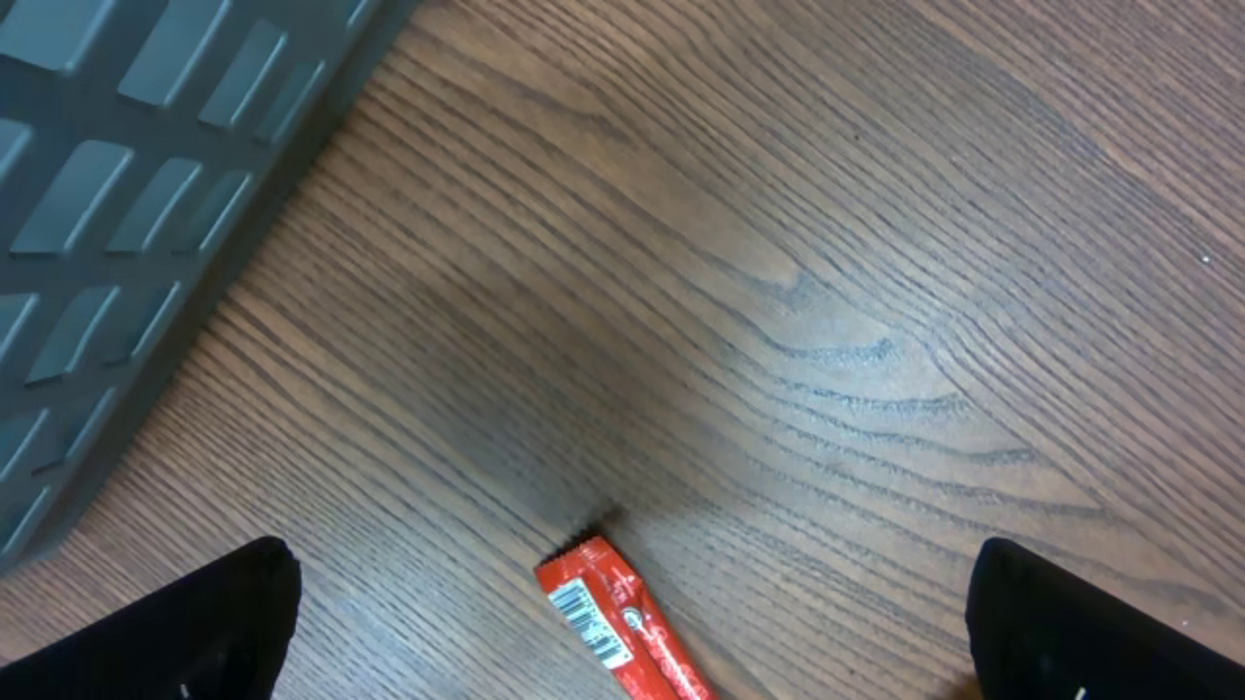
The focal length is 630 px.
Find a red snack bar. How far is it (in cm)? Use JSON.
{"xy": [590, 582], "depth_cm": 21.5}
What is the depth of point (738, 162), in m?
0.210
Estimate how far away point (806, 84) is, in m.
0.207
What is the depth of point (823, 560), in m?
0.220
